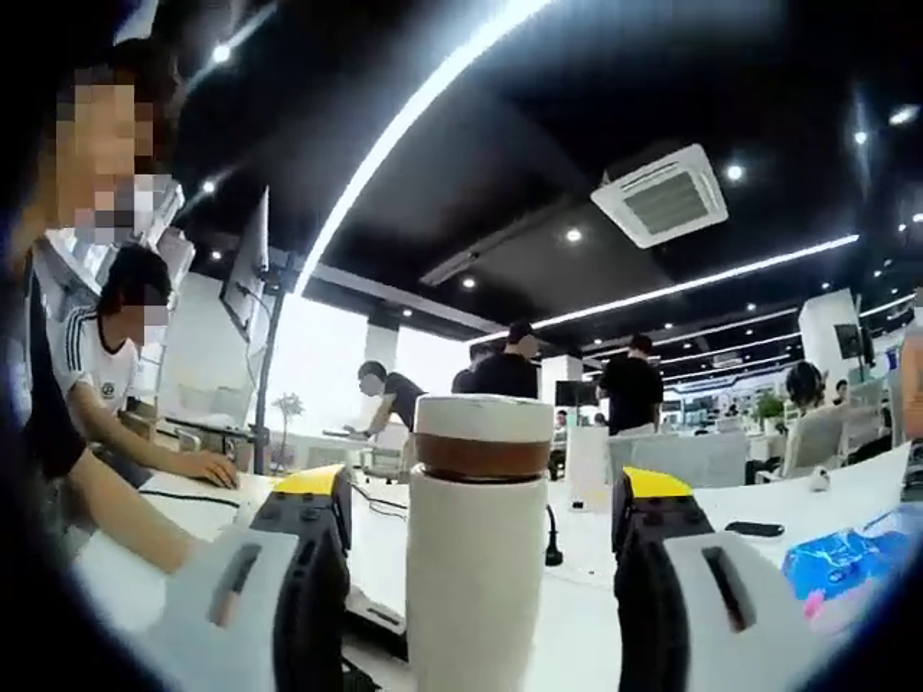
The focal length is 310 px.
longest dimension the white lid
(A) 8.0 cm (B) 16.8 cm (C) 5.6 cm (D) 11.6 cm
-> C
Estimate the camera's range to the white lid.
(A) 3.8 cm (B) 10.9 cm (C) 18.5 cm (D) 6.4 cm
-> B
